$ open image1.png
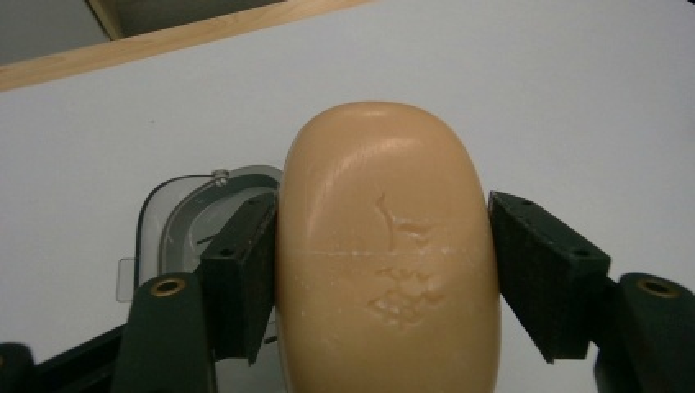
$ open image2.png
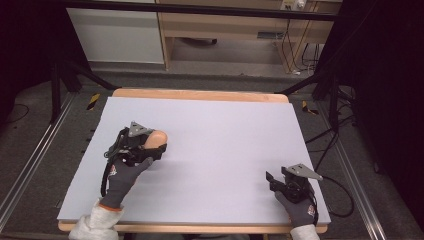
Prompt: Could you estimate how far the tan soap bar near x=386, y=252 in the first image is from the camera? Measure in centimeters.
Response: 8.2 cm

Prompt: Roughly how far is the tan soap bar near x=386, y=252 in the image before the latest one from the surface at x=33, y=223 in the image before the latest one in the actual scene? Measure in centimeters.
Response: 26.9 cm

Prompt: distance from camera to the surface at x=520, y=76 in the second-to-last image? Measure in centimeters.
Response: 33.2 cm

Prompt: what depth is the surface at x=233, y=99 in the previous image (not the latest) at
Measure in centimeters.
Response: 30.6 cm

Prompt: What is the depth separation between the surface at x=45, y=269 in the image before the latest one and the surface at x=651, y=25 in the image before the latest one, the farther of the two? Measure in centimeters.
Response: 16.3 cm

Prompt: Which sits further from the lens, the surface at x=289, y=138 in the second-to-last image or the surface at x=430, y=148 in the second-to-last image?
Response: The surface at x=289, y=138 in the second-to-last image

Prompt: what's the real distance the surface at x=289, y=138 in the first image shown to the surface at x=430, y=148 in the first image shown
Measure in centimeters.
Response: 20.5 cm

